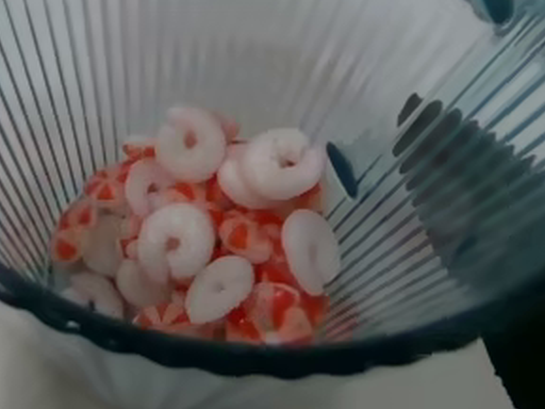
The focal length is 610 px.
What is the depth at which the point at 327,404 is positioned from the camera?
154 mm

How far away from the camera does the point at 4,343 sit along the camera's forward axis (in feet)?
0.469

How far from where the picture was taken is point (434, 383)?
0.162 m

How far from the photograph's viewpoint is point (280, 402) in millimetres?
152

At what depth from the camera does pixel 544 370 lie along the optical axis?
9.5cm

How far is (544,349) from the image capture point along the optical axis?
94 millimetres
